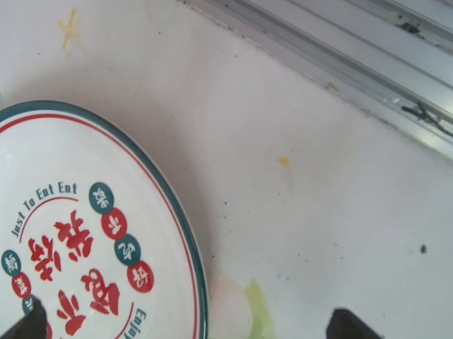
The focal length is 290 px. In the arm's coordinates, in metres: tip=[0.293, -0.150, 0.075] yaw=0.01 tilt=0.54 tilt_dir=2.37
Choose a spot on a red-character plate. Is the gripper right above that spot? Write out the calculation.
Red-character plate: pixel (73, 241)
Spot straight below the gripper: (231, 250)
Gap right in the image ≈ -0.101 m
Gap up in the image ≈ -0.006 m (measured in the arm's xy plane; from this camera angle, the point appears above the landing spot)
Image right, in the arm's axes = (cos(yaw), sin(yaw)) = (cos(0.01), sin(0.01)) = (1.000, 0.010)
Image up, in the arm's axes = (-sin(yaw), cos(yaw)) = (-0.010, 1.000)
Move = gap right * image right + gap up * image up = -0.101 * (1.000, 0.010) + (-0.006) * (-0.010, 1.000) = (-0.101, -0.007) m
Goal = tip + move = (0.293, -0.150) + (-0.101, -0.007) = (0.192, -0.157) m
Length of the move = sqrt((-0.101)^2 + (-0.007)^2) = 0.101 m
Lined up (within 0.02 m)? 0.101 >= 0.02, so no
